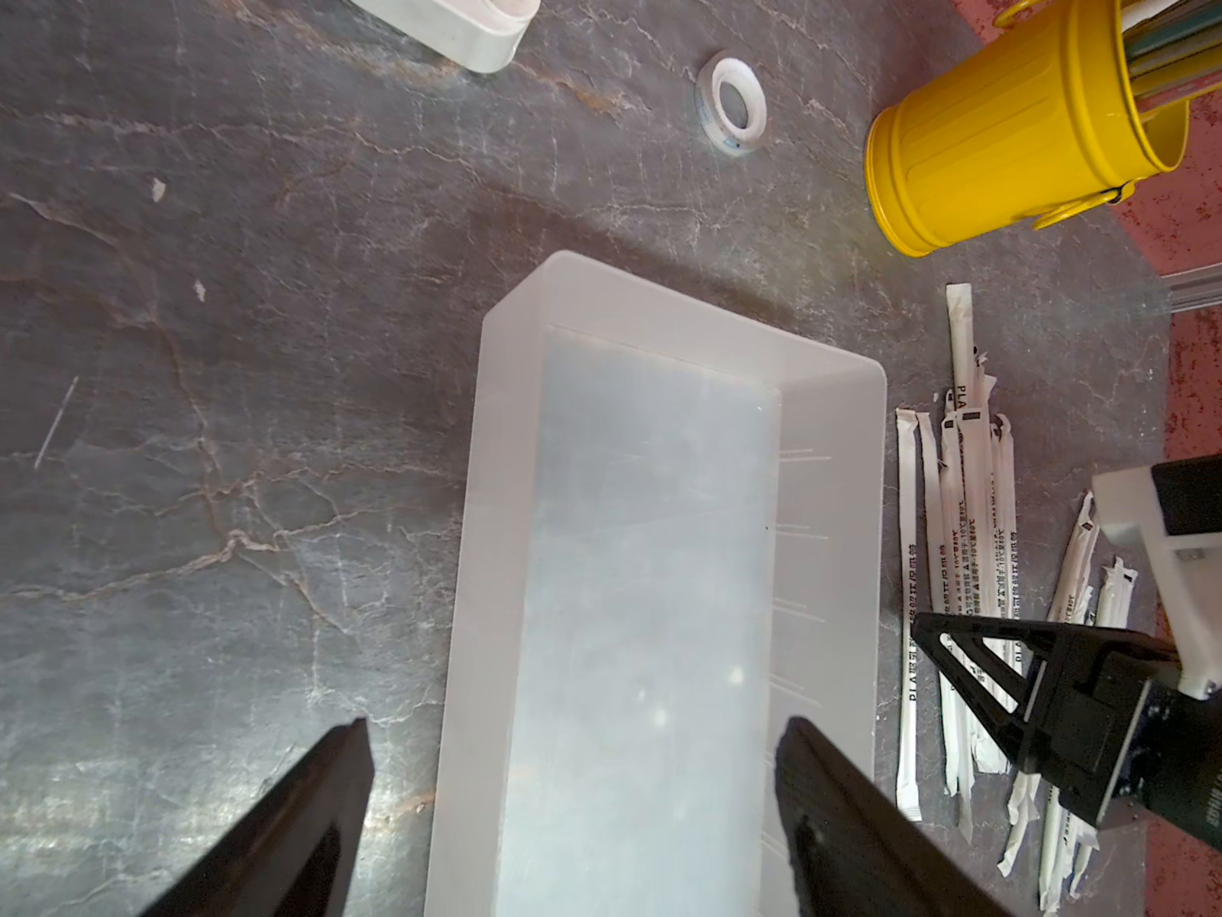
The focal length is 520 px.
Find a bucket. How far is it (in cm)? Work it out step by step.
Pixel: (1020, 138)
Opposite edges: (965, 61), (1068, 217)
Size in pixels = sqrt((1068 - 965)**2 + (217 - 61)**2) = 187 px
Real size ~ 9.8 cm
Depth = focal length * real size / size in pixels = 520 * 9.8 / 187 = 27.3 cm
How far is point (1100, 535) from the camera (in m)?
0.486
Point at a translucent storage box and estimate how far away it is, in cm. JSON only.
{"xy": [669, 565], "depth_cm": 23.6}
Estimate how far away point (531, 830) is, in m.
0.199
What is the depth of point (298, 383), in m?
0.172
